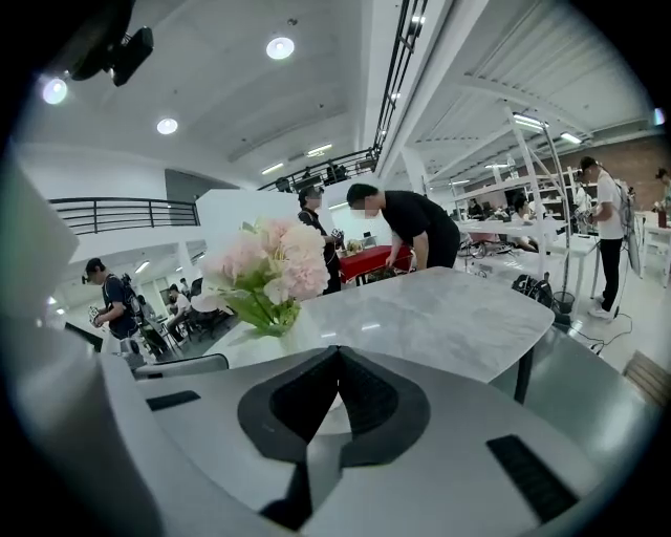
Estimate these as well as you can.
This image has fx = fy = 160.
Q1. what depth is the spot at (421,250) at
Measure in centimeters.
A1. About 100.1 cm from the camera.

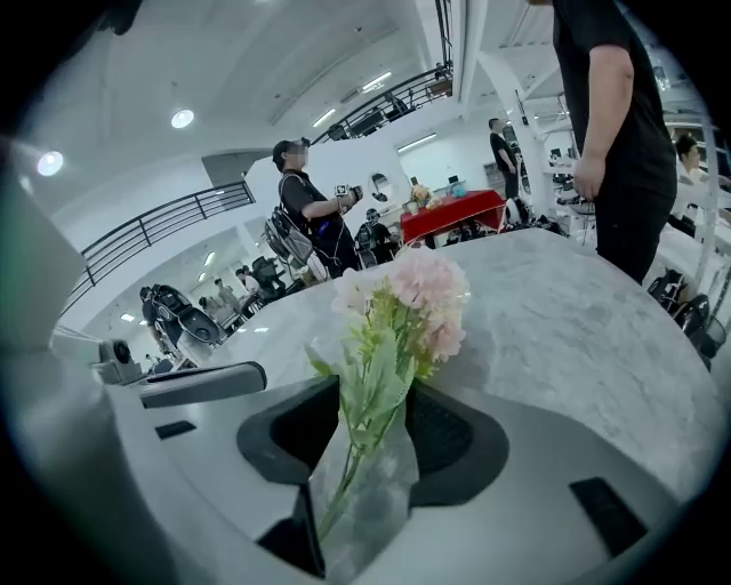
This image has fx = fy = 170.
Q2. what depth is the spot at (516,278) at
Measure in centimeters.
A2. About 21.7 cm from the camera.

